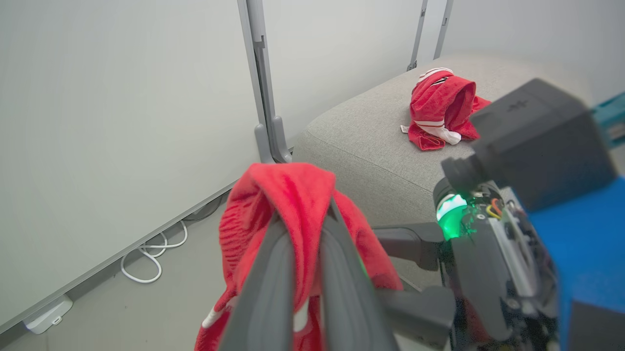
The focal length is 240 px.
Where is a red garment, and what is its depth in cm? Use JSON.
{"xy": [446, 101], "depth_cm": 39.4}
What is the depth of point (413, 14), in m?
1.260
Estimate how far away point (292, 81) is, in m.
0.848
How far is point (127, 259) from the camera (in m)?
0.690
